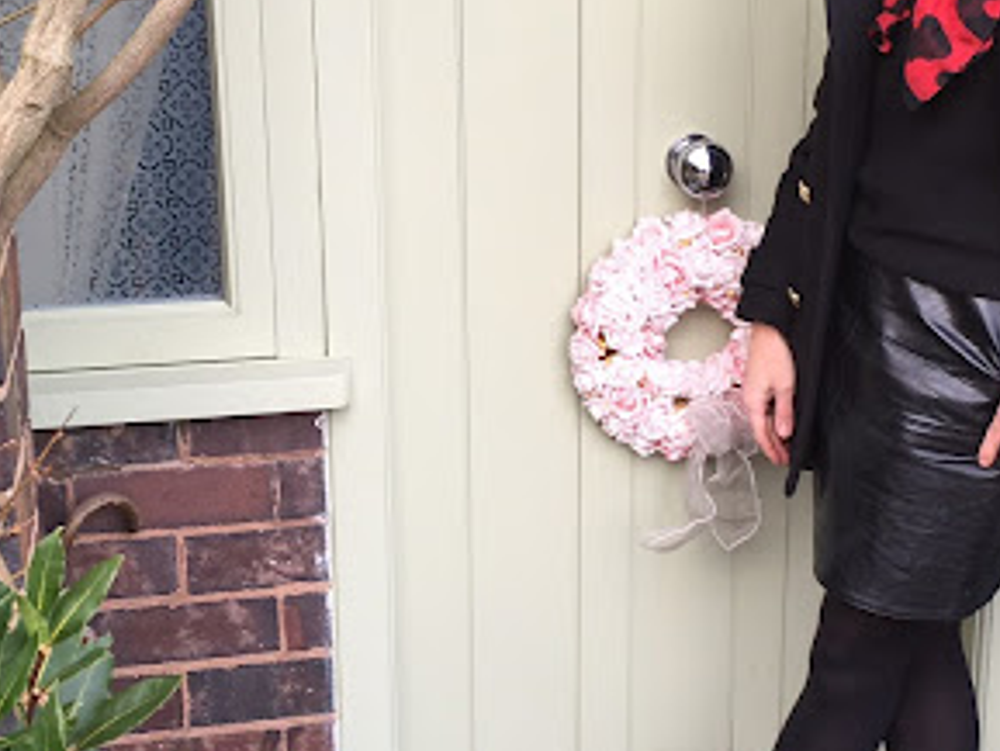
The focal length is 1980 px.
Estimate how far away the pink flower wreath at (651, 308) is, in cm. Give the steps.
Endpoints: (676, 210), (675, 463)
Actual size ≈ 33.3 cm
Apparent size = √((676 − 675)² + (463 − 210)²) = 253 px
Distance = focal length × actual size / apparent size = 1980 × 33.3 / 253 = 260.6 cm
